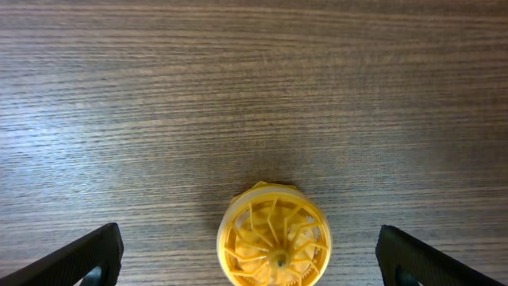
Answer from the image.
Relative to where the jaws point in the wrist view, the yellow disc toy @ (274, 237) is 1.1 cm down.
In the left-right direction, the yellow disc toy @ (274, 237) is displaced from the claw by 1.0 cm to the right.
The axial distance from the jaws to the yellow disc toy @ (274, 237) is 1.1 cm.
